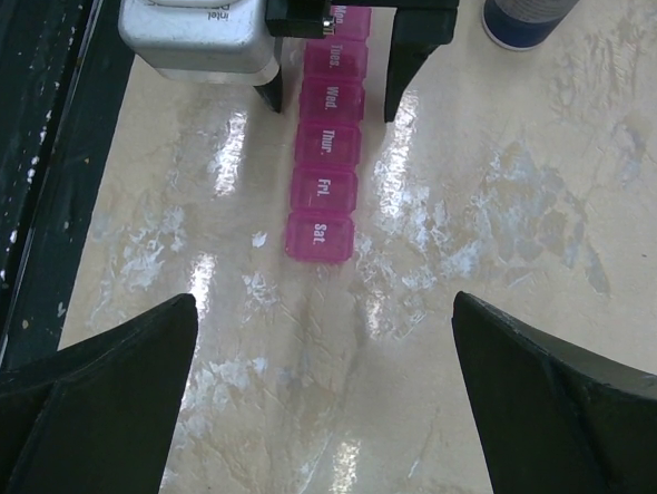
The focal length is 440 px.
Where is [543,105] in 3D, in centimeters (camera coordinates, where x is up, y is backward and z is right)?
(9.8, -30.1, 14.9)

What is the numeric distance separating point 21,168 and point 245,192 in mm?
142

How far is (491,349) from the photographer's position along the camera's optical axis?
0.371 ft

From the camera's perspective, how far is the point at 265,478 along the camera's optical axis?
0.845 feet

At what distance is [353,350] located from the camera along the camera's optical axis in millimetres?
271

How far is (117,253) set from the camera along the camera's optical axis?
10.78 inches

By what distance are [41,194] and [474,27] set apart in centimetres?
31.8

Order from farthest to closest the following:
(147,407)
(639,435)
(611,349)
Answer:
(611,349)
(147,407)
(639,435)

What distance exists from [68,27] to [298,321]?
0.250 metres

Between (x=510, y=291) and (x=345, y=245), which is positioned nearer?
(x=345, y=245)

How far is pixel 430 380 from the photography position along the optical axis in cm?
27.0

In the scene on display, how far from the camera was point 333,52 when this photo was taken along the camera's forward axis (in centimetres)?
27.5

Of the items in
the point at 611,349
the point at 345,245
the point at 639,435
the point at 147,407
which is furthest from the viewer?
the point at 611,349

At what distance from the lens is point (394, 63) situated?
0.214m

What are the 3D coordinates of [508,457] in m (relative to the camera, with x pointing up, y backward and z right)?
(-0.050, -0.103, 0.043)

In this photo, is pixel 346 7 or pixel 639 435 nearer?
pixel 639 435

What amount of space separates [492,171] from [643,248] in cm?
11.3

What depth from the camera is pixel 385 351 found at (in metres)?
0.272

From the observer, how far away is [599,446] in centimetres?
6.8

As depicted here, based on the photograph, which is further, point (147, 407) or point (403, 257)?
point (403, 257)

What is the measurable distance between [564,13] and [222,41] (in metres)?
0.249

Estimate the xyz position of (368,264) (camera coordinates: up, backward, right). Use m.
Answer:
(-0.011, -0.279, 0.025)

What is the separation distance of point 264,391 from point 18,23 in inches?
11.40
